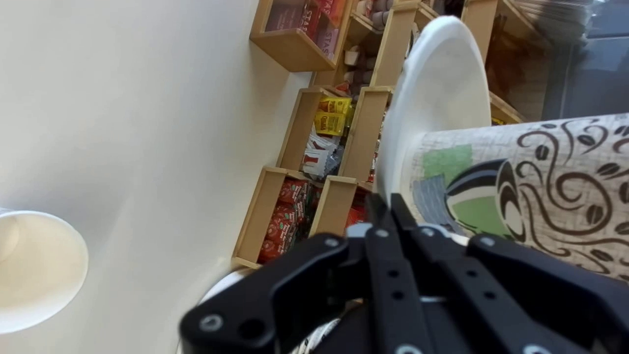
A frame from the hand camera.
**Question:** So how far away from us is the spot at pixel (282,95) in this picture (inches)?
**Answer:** Approx. 24.5 inches.

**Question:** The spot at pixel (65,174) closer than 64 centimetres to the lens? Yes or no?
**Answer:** Yes.

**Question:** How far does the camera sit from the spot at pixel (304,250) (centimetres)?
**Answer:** Approx. 11.5 centimetres.

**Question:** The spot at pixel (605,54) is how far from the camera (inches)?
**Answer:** Approx. 23.9 inches.

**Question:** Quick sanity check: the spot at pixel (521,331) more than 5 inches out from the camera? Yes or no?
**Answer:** No.

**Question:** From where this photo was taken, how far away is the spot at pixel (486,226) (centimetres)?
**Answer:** Approx. 16.4 centimetres.

